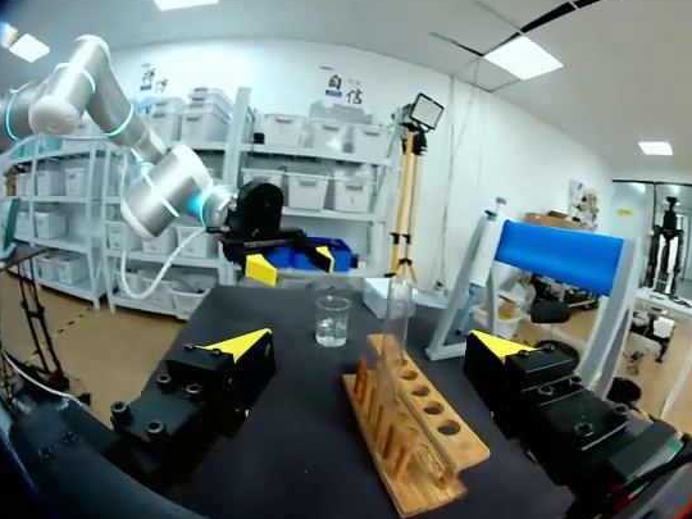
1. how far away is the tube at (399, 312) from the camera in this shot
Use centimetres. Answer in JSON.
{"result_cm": 21.8}
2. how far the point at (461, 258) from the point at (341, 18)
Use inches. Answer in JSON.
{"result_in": 107.1}
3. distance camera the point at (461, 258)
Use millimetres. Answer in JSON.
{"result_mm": 2792}
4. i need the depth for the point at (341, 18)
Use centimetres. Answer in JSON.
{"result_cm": 162.7}
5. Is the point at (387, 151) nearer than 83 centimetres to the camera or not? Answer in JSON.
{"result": false}
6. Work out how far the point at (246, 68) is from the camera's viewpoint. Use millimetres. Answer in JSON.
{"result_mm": 1960}
